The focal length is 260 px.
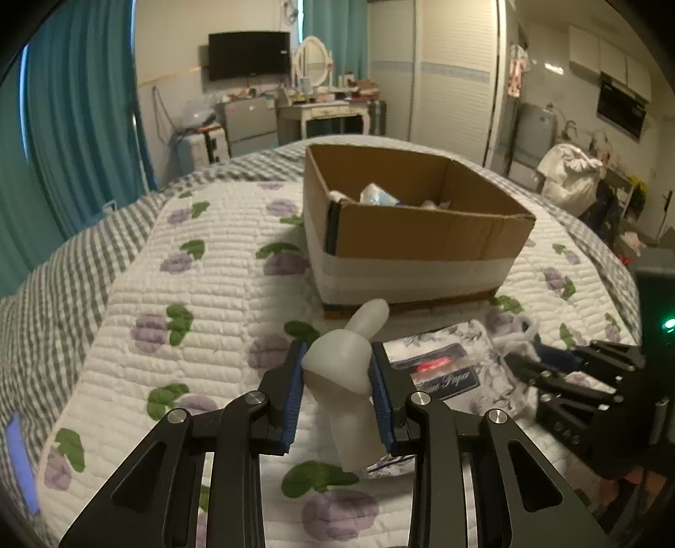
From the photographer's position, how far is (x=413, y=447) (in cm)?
6.3

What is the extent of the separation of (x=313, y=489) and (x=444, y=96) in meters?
2.653

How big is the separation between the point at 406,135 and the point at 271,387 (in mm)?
2827

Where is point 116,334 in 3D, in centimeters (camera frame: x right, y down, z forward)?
(-23.0, 5.3, 19.8)

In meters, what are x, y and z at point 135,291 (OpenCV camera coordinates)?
(-0.230, 0.008, 0.235)

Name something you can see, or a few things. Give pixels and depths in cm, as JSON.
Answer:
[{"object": "translucent white soft toy", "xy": [342, 375], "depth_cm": 9.8}]

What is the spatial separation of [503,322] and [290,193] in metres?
0.351

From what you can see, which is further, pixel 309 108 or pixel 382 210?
pixel 309 108

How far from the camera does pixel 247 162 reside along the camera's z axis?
501 mm

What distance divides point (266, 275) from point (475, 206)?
0.275 m

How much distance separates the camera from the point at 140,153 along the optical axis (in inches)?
53.00

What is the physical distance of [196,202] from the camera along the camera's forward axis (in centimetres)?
36.0

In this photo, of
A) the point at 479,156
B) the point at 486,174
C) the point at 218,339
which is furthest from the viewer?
the point at 479,156

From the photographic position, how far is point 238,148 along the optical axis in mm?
1548

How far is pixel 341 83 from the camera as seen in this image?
6.546ft

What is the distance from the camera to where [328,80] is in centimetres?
193.7

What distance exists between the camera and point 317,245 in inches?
8.44
